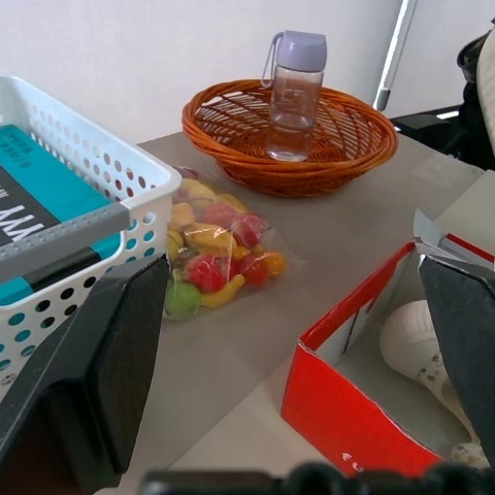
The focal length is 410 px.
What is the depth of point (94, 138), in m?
0.268
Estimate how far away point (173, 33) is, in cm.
58.1
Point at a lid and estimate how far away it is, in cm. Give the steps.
Location: (301, 51)
Edge pixels: (277, 49), (326, 54)
Size in pixels = sqrt((326 - 277)^2 + (54 - 49)^2) = 49 px
Physical size: about 5.2 cm
Depth = focal length * physical size / size in pixels = 410 * 5.2 / 49 = 43.5 cm
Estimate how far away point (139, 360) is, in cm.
7.9
